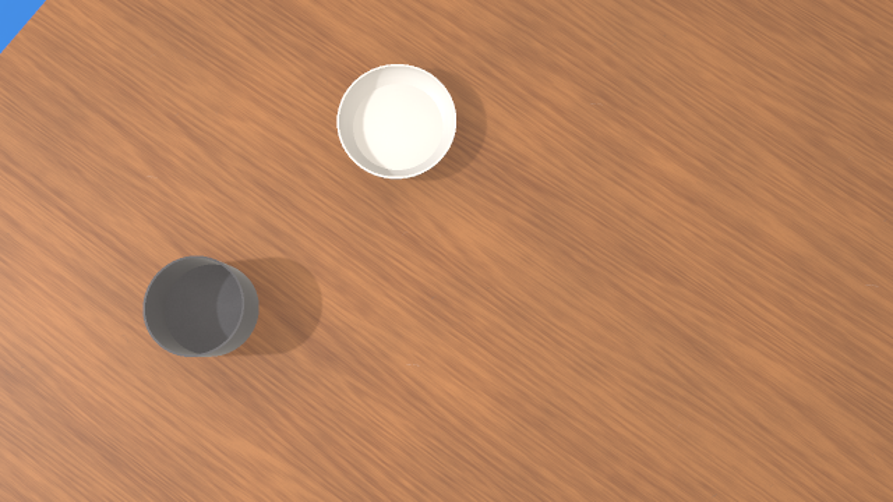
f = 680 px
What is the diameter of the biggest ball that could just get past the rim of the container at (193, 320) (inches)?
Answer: 2
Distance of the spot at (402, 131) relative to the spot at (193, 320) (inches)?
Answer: 6
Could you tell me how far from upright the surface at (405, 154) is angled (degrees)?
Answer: 90
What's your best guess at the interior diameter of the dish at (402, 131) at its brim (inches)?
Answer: 2
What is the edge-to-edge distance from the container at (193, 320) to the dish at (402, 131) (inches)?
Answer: 3
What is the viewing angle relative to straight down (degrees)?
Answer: 9
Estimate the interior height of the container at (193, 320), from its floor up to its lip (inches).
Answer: 1
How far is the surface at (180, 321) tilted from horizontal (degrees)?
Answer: 0
